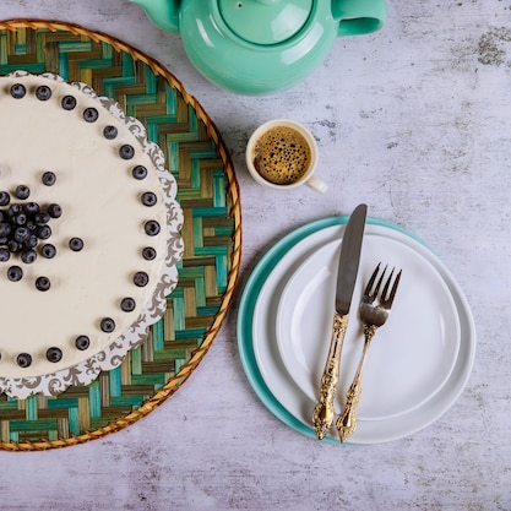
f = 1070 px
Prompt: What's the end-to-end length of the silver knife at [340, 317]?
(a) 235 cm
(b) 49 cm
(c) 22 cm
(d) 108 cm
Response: (c)

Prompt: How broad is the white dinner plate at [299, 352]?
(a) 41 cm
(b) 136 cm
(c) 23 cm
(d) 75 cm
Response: (c)

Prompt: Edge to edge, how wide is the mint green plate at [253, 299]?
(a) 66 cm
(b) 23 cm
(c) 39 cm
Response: (b)

